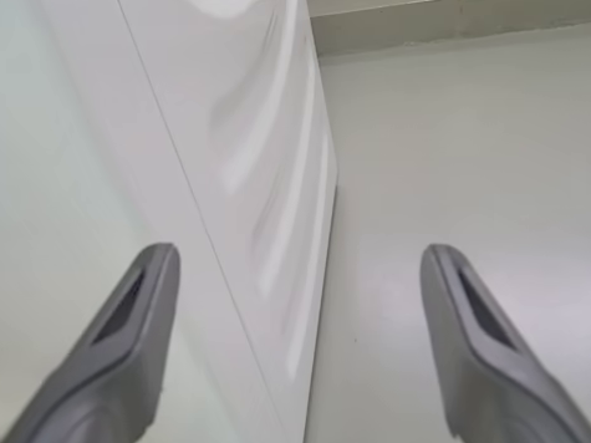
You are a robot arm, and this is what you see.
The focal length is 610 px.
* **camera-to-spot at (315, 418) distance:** 53.1 cm
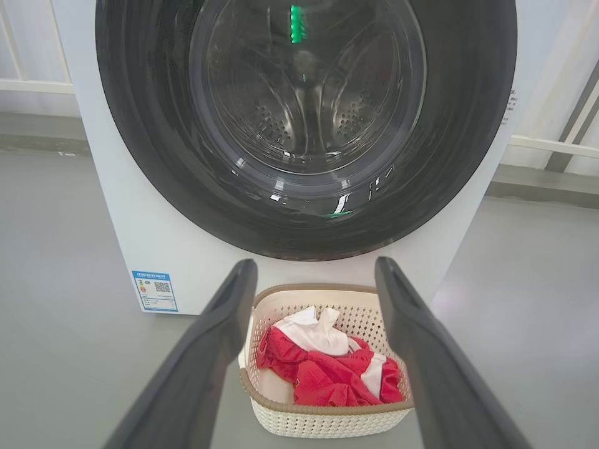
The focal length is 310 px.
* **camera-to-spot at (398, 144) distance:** 41.7 cm
